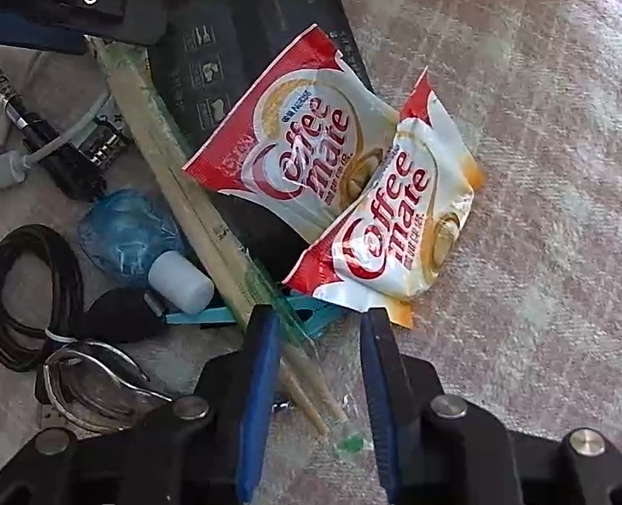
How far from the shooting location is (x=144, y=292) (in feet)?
0.468

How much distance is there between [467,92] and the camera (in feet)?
0.509

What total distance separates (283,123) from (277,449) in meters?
0.105

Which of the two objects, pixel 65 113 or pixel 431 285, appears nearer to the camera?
pixel 431 285

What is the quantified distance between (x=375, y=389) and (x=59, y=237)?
133 mm

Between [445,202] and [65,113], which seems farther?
[65,113]

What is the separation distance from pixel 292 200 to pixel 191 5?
8.8 cm

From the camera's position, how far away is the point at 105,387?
0.498 feet

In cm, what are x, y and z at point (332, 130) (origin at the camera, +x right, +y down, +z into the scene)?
(0.6, -3.7, 13.8)

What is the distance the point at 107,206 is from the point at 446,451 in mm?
130

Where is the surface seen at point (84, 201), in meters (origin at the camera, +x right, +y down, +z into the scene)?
(-0.088, -0.018, 0.164)

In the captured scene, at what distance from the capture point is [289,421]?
0.146 metres

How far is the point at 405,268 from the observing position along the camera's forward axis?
130 mm

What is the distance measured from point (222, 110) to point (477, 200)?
0.090m

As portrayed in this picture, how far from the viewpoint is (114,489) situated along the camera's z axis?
6.9 centimetres

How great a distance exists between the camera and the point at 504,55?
15.5 centimetres

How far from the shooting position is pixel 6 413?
15.7 centimetres

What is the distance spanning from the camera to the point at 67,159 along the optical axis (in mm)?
158

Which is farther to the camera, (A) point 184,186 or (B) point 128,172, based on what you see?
(B) point 128,172

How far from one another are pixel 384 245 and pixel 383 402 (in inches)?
1.86

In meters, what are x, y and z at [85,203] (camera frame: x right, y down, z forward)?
(-0.088, -0.017, 0.166)
